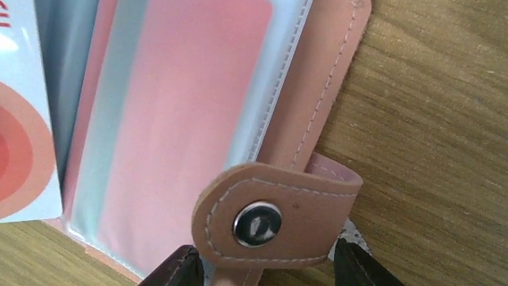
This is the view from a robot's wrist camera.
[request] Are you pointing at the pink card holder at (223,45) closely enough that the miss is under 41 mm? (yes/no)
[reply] No.
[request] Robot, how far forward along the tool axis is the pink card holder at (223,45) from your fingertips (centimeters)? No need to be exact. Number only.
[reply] 2
